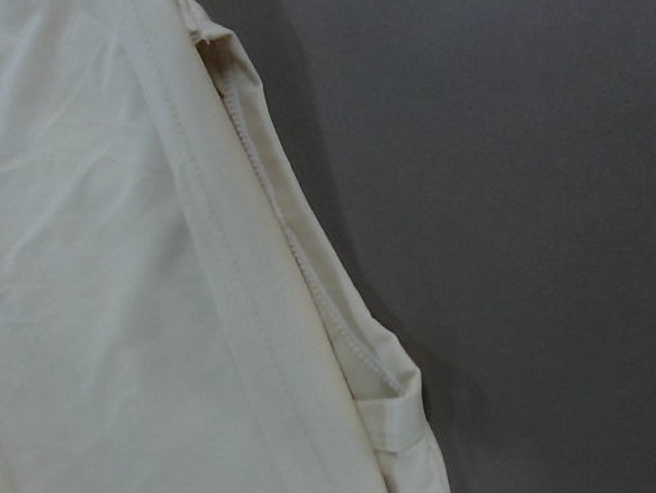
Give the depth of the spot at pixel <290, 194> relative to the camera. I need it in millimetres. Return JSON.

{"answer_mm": 237}

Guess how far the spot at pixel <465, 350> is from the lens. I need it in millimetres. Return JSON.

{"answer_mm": 216}

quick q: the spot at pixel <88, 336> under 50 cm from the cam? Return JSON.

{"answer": true}

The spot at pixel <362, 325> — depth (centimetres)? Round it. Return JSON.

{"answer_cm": 23}

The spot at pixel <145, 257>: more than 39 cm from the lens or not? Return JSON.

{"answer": false}

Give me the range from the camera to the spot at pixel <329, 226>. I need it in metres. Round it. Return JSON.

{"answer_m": 0.23}

